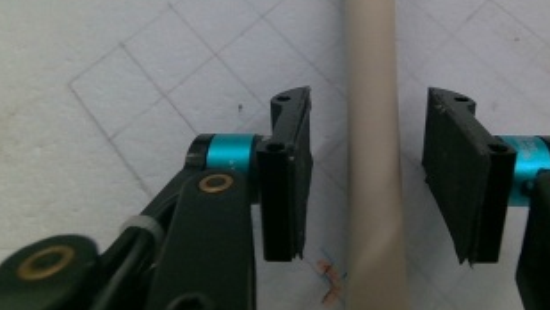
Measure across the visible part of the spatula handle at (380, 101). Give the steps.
Physical span ≈ 1.3 cm
Endpoints: (348, 102), (398, 101)
Span in the image = √((398 − 348)² + (102 − 101)²) = 50 px
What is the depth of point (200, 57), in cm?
12.1
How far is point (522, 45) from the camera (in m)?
0.12
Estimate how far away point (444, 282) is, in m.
0.10
